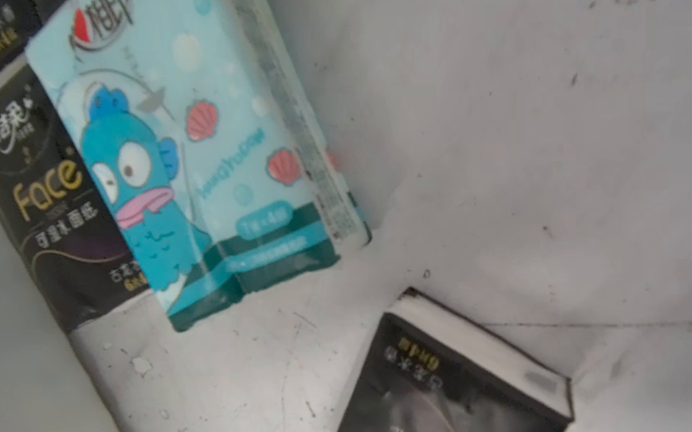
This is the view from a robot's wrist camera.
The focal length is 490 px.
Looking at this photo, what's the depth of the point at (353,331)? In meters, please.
Roughly 0.139 meters.
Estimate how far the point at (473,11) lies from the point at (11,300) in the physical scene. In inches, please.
About 7.0 inches.
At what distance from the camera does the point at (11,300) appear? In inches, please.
I'd say 7.4 inches.
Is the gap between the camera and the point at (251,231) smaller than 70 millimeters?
nope
